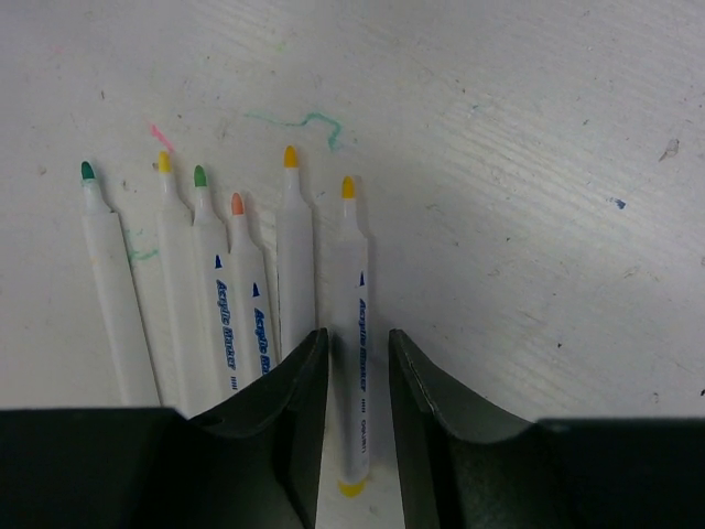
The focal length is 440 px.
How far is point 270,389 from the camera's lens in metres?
0.093

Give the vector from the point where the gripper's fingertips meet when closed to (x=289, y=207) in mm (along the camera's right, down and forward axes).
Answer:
(-24, -40, 1)

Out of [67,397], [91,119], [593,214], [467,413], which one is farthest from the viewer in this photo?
[67,397]

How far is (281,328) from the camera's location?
0.520ft

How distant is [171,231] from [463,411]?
0.393 ft

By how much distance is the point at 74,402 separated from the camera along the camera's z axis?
18.1cm

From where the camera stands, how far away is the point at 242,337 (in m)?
0.158

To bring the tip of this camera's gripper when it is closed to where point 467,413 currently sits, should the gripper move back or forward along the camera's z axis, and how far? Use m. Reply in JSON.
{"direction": "back", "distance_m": 0.069}

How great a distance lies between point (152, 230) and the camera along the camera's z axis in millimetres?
163

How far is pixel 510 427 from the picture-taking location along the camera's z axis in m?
0.072

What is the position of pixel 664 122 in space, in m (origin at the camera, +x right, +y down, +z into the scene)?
(0.090, -0.044, 0.127)

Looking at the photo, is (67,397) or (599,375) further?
(67,397)

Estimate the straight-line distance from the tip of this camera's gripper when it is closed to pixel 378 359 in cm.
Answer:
1.6

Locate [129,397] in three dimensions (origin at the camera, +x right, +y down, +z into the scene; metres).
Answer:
(-0.089, 0.048, 0.165)

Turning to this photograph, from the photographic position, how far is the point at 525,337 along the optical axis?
0.471 feet

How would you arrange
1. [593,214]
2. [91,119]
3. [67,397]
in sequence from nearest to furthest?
[593,214] < [91,119] < [67,397]

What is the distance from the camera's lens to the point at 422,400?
0.290ft

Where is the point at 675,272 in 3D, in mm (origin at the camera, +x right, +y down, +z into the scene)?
(97, 0, 132)

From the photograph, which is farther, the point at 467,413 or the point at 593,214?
the point at 593,214

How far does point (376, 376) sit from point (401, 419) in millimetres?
39

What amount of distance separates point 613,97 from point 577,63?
0.015 metres

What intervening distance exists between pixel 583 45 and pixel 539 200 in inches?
1.84

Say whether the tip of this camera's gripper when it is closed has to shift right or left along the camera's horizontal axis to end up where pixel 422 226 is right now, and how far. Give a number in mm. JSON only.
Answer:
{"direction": "right", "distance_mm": 22}

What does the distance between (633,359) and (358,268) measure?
9.4 centimetres

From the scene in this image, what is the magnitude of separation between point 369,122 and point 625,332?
0.350 ft

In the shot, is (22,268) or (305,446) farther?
(22,268)

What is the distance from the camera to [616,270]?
5.33 inches
